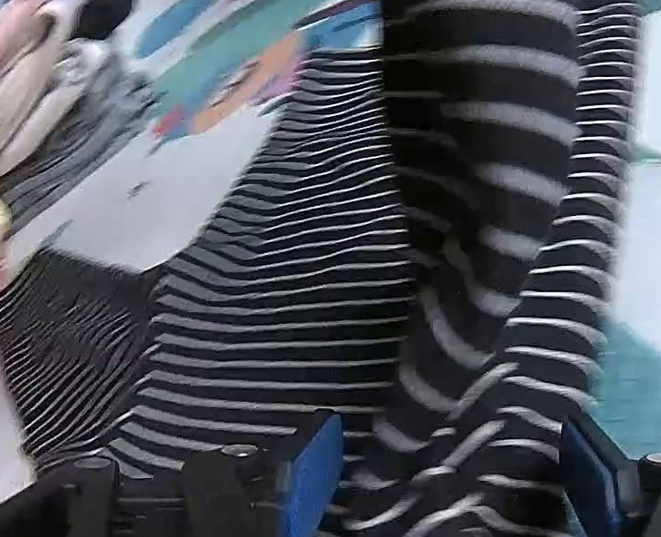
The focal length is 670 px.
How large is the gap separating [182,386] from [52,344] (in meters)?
0.206

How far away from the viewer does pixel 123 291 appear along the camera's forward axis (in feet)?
1.492

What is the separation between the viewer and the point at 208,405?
30.6cm

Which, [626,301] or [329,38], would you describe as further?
[329,38]

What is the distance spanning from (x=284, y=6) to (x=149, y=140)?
10.31 inches

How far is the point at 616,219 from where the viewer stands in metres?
0.240

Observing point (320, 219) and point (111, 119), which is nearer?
point (320, 219)

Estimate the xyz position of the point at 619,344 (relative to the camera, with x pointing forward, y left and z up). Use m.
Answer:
(0.200, -0.090, -0.024)

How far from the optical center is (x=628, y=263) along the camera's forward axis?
0.727 ft

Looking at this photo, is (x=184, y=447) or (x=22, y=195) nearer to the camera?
(x=184, y=447)

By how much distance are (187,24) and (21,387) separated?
0.901 meters

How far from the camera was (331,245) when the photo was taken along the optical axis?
1.117 ft

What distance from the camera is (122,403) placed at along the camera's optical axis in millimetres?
353

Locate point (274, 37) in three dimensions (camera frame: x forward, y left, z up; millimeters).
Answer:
(734, 68, 257)

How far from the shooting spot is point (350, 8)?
0.657m

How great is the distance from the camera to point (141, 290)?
43.1cm

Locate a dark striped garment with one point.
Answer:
(469,17)

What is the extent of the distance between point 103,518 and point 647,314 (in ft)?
0.594
